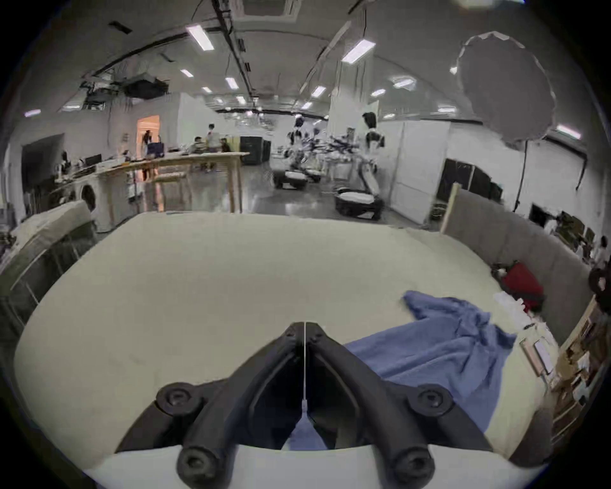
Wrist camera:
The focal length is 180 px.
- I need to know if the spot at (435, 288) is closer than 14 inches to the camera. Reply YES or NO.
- NO
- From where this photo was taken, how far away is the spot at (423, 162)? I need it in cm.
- 227.5 centimeters from the camera.
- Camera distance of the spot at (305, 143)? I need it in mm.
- The depth is 3320 millimeters.
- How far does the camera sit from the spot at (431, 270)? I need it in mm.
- 592 millimeters.
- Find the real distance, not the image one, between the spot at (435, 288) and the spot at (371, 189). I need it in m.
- Looks like 2.170 meters.
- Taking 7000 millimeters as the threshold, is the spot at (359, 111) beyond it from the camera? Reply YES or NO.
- NO
